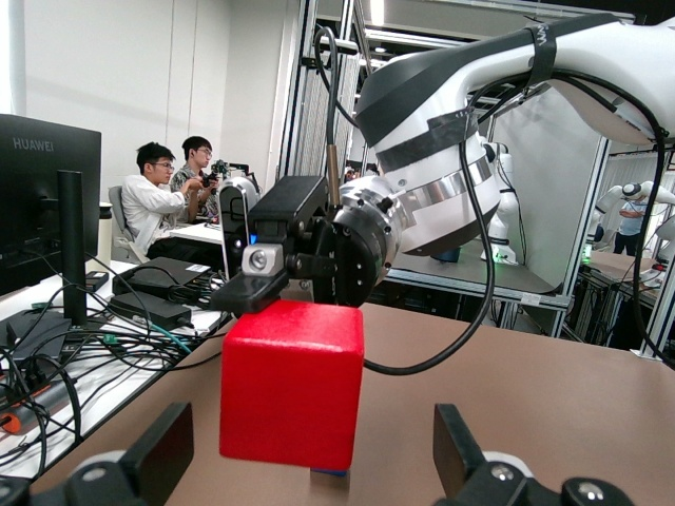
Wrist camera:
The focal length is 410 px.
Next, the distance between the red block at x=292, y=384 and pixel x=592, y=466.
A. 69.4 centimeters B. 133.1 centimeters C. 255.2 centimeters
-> A.
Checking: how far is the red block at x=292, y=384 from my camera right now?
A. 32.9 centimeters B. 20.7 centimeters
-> B.
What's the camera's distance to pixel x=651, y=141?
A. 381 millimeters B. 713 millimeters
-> A.
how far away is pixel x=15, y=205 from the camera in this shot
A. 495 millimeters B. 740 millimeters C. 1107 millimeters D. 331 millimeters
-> B.
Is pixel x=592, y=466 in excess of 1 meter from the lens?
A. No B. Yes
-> A.
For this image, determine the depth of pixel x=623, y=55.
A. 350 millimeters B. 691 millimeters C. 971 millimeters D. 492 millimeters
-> A.
